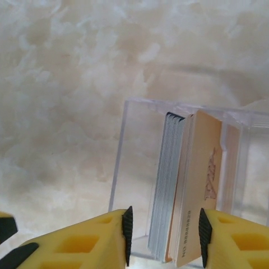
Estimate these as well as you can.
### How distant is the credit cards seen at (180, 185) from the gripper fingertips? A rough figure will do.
roughly 4 centimetres

